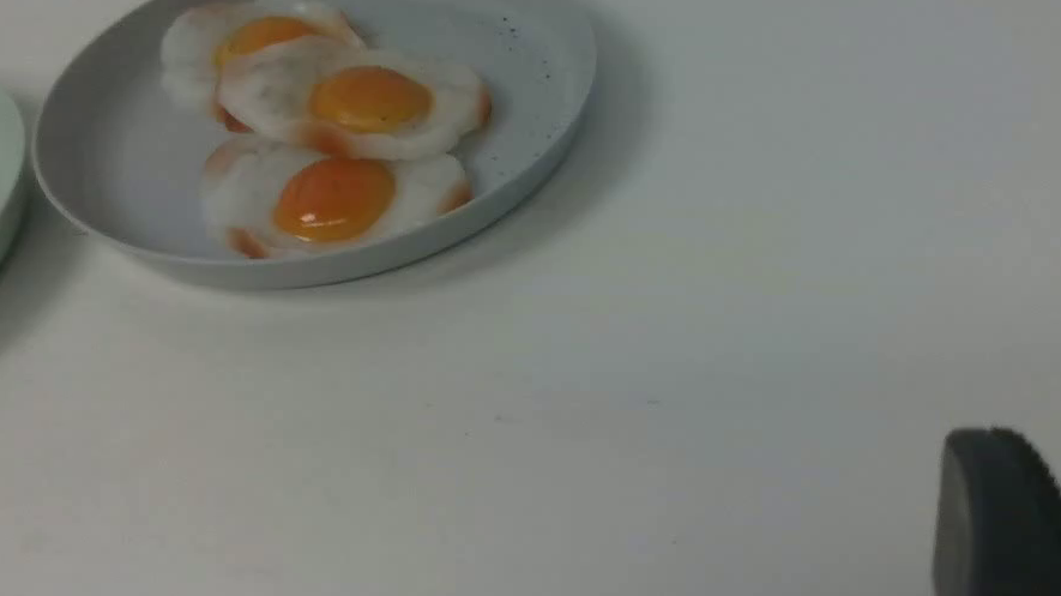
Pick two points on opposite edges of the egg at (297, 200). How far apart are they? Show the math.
Real size: about 8.0 cm
Opposite edges: (201, 191), (439, 215)
Size in the image = sqrt((439 - 201)^2 + (215 - 191)^2) = 239 px
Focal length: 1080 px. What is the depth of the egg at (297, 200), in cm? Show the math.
Distance = focal length * real size / size in the image = 1080 * 8.0 / 239 = 36.2 cm
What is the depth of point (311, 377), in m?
0.305
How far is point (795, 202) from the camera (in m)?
0.351
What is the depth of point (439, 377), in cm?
30.3
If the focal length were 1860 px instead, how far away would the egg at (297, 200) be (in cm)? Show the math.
Distance = focal length * real size / size in the image = 1860 * 8.0 / 239 = 62.3 cm
